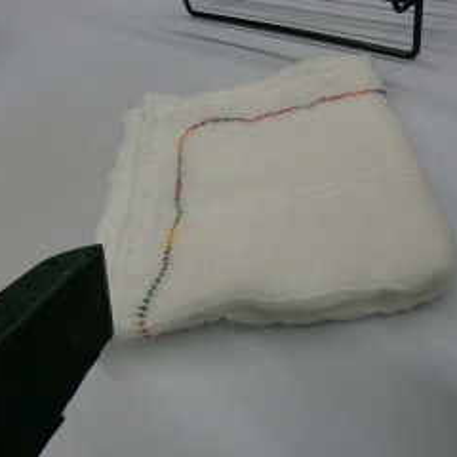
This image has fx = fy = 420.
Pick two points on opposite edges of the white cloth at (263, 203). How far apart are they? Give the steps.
True size ≈ 15.1 cm
Endpoints: (98, 238), (422, 171)
Size in the image = √((422 − 98)² + (238 − 171)²) = 331 px
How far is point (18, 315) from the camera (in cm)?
6.4
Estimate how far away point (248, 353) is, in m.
0.14
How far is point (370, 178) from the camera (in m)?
0.18
